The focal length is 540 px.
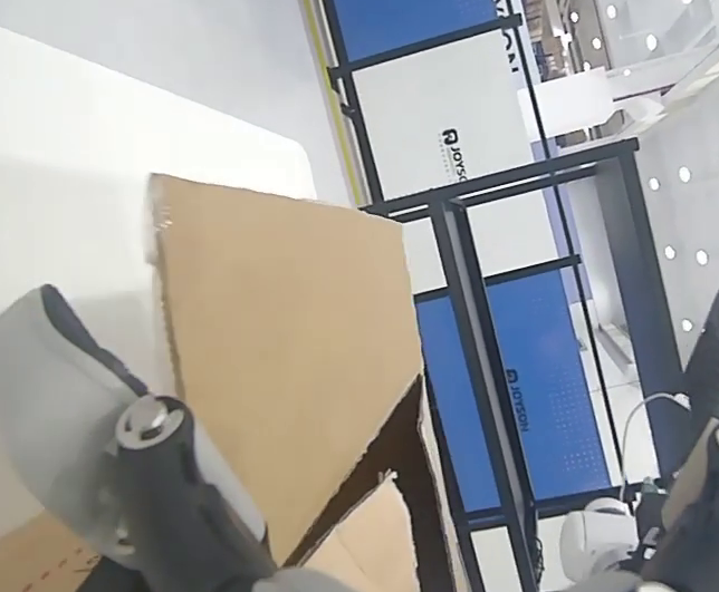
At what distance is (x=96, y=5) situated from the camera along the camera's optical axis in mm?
1409

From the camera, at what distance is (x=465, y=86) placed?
2.973 m

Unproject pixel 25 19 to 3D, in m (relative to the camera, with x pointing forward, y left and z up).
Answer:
(1.188, 0.700, 0.580)

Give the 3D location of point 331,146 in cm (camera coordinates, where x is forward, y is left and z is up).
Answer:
(294.5, 15.4, 81.3)

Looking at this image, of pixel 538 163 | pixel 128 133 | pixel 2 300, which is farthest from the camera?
pixel 538 163

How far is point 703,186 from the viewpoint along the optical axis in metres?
5.412

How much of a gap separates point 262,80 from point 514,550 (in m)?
2.024

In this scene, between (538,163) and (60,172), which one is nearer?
(60,172)

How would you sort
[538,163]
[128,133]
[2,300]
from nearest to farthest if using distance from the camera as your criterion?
[2,300] → [128,133] → [538,163]

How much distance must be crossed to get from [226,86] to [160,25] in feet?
1.154

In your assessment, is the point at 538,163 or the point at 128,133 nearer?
the point at 128,133

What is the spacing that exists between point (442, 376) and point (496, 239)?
0.877 m

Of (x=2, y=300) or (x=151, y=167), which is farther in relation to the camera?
(x=151, y=167)

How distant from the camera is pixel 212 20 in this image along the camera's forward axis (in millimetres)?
1982

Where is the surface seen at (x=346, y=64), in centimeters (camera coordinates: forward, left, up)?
(317.9, 8.3, 138.5)

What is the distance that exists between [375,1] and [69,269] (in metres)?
3.230

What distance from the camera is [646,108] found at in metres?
5.164

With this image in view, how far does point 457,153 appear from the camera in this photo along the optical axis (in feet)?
9.966

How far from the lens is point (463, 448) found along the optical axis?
10.213 ft

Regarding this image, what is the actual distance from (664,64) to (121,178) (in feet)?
19.516

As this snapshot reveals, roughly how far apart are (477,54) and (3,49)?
302.0cm

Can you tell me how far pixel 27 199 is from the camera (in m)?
0.319

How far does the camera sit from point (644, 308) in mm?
905
